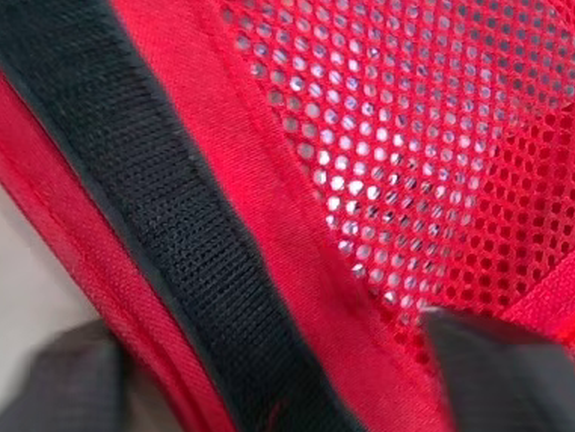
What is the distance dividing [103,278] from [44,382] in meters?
0.02

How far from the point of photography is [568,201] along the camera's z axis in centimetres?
14.4

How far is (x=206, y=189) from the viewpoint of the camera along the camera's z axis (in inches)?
3.85

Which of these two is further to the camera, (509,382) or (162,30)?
(162,30)

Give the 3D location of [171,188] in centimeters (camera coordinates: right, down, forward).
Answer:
(-1.9, -0.4, 9.4)

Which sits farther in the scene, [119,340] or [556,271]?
[556,271]

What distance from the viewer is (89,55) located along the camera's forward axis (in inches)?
3.67

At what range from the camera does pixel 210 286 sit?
0.306 ft

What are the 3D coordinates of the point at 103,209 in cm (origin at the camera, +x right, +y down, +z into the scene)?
(-2.8, -0.1, 8.8)

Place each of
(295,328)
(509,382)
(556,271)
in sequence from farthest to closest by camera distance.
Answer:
1. (556,271)
2. (295,328)
3. (509,382)

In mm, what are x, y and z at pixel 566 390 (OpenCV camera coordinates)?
(33, 21, 72)

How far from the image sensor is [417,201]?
12.2cm

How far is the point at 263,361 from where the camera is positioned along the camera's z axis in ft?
0.31

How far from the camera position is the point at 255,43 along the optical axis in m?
0.11

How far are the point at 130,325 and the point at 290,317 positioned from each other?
0.096 feet

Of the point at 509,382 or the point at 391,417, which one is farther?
the point at 391,417

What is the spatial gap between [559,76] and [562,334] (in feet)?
0.21

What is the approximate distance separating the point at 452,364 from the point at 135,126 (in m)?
0.06

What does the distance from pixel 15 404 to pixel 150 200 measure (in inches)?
1.42

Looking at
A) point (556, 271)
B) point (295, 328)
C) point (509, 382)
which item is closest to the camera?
point (509, 382)

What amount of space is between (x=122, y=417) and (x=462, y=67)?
104 millimetres

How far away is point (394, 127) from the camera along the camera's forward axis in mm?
124

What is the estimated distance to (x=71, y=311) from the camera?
3.39 inches
